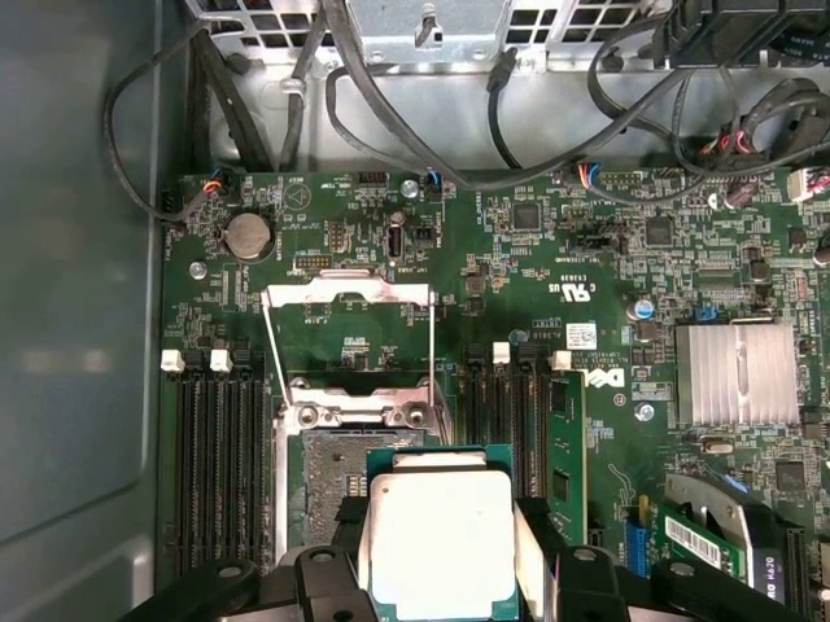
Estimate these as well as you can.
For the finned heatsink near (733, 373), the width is 4.6 cm.
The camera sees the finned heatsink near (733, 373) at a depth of 20.9 cm.
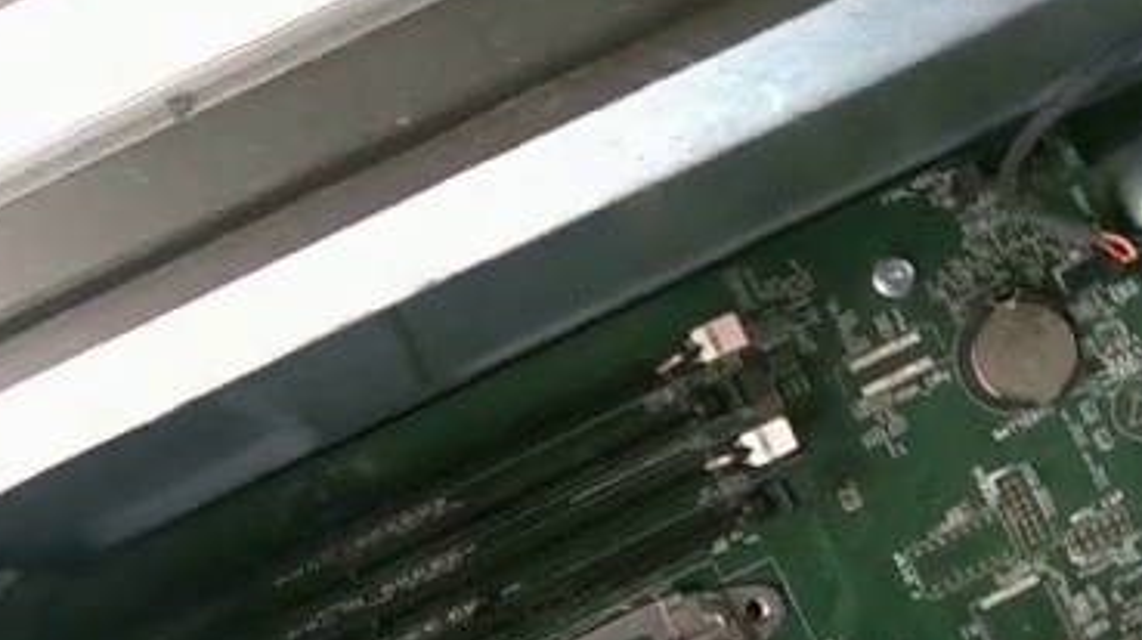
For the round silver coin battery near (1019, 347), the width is 2.2 cm.
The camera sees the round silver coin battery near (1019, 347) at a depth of 23.2 cm.
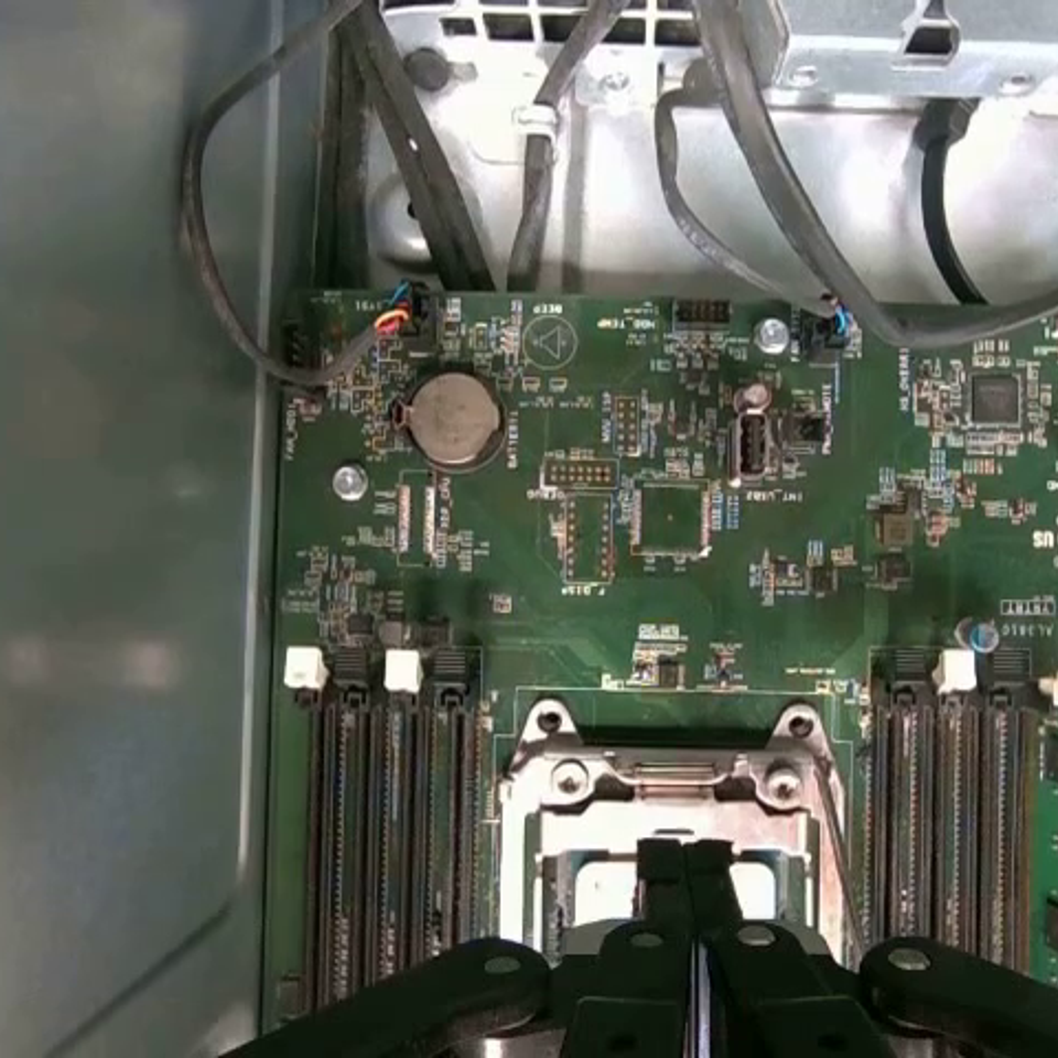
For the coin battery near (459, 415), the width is 2.0 cm.
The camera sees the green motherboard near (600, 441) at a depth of 19.8 cm.
